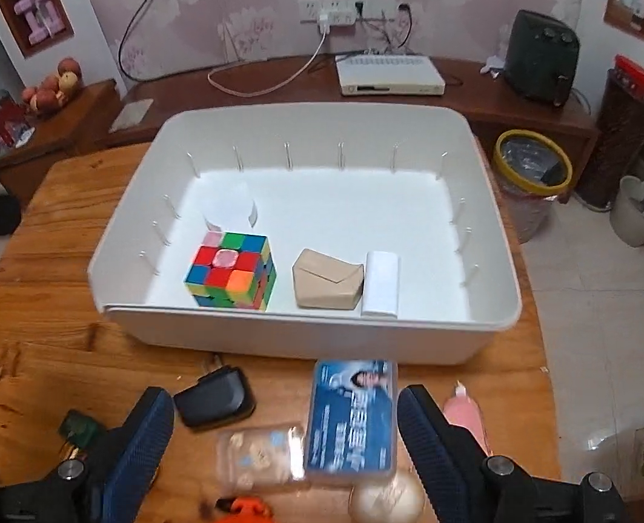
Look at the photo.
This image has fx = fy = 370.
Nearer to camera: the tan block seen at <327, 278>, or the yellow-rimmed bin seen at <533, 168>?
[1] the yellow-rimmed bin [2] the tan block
2
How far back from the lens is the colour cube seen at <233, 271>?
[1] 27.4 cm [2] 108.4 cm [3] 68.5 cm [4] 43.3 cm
1
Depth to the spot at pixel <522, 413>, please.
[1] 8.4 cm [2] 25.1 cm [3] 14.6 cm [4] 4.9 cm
2
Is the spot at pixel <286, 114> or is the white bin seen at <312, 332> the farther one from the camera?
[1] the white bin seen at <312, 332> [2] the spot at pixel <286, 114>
2
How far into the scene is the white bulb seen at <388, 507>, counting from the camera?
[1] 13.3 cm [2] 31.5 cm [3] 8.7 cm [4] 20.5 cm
4
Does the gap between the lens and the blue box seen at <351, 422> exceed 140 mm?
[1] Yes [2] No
1
